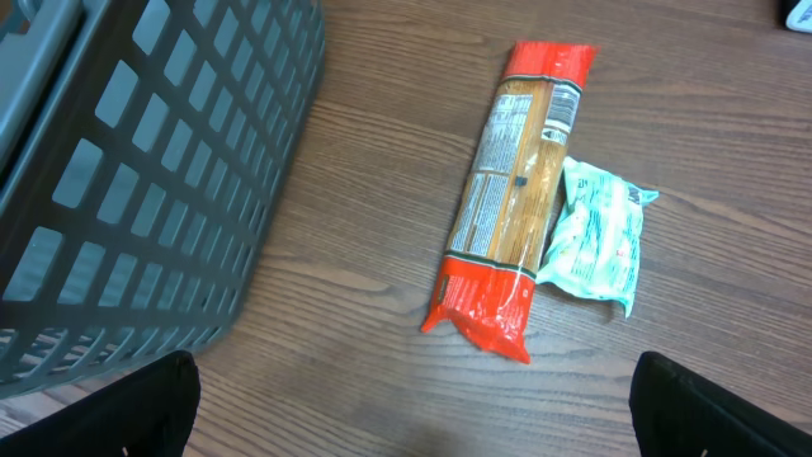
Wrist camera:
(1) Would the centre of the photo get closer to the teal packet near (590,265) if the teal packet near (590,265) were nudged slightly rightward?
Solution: No.
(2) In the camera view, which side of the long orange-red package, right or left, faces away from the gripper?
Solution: Right.
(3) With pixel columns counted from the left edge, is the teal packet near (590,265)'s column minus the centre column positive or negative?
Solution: Positive.
